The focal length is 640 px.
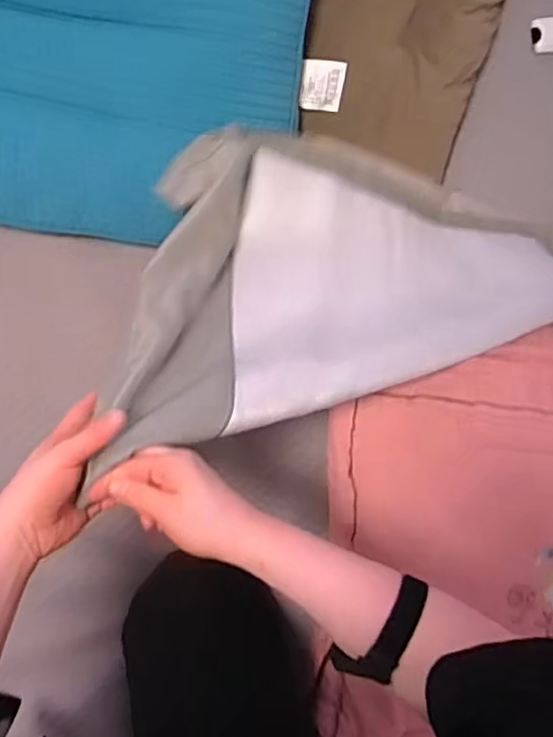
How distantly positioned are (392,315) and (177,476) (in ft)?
1.274

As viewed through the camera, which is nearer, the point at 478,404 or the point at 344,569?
the point at 344,569

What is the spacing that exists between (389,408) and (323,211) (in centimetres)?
25.6

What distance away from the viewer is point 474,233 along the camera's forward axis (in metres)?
0.867

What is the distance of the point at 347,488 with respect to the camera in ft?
2.561

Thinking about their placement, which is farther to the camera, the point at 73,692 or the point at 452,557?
the point at 73,692

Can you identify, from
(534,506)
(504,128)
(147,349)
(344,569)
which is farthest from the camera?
(504,128)

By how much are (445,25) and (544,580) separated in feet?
2.298

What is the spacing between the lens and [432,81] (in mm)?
827

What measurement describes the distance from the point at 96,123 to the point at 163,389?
0.368 m

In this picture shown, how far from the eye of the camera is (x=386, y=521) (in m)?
0.770

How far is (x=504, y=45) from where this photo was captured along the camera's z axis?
943 millimetres

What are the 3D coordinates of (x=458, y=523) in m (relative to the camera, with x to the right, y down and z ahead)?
(0.207, 0.175, 0.750)

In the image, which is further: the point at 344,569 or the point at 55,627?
the point at 55,627

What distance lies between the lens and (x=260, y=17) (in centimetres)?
73.5

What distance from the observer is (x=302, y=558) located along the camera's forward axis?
0.490 meters

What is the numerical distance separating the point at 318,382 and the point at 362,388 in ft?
0.160

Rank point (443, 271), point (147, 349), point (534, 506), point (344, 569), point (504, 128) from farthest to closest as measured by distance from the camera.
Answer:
1. point (504, 128)
2. point (443, 271)
3. point (534, 506)
4. point (147, 349)
5. point (344, 569)

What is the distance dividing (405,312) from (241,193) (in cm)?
24.6

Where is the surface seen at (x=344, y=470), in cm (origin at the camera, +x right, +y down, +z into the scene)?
(8.1, 12.1, 78.3)

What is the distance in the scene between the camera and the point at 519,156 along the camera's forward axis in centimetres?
97.1

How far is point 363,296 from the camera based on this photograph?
786 millimetres

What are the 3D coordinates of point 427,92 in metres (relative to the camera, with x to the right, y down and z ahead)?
(0.199, -0.365, 0.829)
